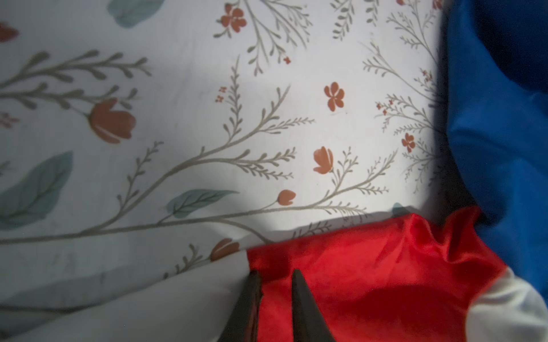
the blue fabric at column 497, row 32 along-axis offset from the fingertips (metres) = 0.120
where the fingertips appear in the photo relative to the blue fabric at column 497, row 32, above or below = below
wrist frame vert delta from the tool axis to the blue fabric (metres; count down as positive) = -0.111
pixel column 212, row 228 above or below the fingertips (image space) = above
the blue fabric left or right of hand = right
